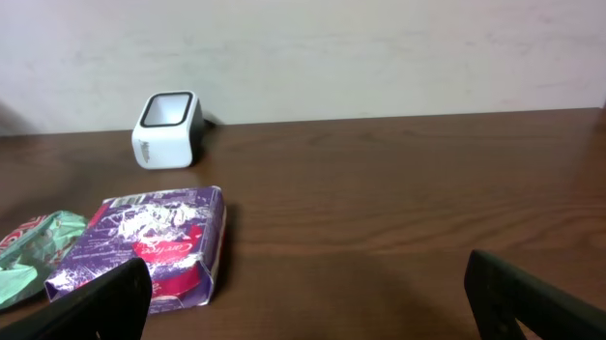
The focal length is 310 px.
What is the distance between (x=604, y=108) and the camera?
604mm

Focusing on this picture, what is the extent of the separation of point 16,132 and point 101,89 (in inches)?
8.76

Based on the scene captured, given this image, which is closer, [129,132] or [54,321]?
[54,321]

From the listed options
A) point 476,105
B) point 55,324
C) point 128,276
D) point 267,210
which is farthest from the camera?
point 476,105

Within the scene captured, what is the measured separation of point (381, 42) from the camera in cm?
54.8

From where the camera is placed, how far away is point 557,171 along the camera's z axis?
17.04 inches

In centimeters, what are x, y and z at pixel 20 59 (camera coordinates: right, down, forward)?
(-51.1, -20.0, 56.0)

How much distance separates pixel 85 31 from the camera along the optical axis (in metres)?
0.536

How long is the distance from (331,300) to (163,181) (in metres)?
0.310

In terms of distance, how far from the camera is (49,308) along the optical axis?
67 millimetres

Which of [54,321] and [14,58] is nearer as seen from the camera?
[54,321]

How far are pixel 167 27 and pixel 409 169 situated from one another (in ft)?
1.522

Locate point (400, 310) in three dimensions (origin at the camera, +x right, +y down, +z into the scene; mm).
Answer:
(82, 119, 264)

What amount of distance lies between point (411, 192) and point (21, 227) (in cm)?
46.7

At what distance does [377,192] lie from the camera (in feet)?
1.338

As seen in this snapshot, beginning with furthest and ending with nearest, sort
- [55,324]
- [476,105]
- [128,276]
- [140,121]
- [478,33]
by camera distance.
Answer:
[476,105] → [478,33] → [140,121] → [128,276] → [55,324]

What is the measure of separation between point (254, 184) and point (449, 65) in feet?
1.374

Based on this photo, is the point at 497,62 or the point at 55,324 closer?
the point at 55,324

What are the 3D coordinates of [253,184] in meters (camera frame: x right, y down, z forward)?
(-0.069, 0.021, 0.437)

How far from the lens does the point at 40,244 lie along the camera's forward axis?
0.974 ft

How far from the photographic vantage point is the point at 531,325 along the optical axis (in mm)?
70

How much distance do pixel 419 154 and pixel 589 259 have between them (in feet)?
0.776

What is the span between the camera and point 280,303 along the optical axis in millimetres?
275
